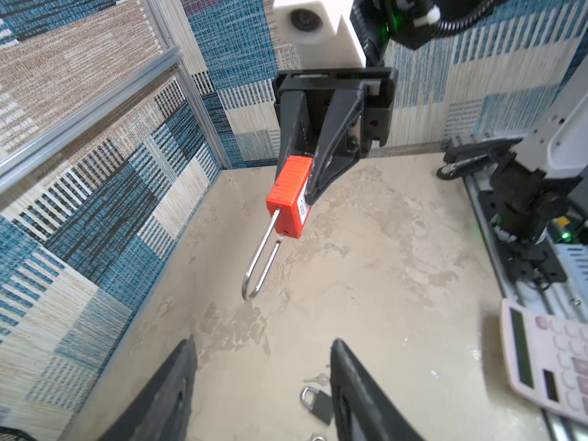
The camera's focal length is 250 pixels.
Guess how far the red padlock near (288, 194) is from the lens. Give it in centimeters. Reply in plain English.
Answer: The red padlock near (288, 194) has a depth from the camera of 16.7cm.
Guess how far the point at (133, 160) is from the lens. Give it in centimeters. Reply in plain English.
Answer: The point at (133, 160) has a depth from the camera of 58.0cm.
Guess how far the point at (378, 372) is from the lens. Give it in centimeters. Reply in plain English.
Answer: The point at (378, 372) has a depth from the camera of 41.0cm.
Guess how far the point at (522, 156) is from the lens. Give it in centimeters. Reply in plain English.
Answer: The point at (522, 156) has a depth from the camera of 41.0cm.
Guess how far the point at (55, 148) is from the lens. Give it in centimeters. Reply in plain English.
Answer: The point at (55, 148) has a depth from the camera of 37.1cm.
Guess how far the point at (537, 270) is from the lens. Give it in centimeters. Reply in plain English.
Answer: The point at (537, 270) has a depth from the camera of 46.0cm.
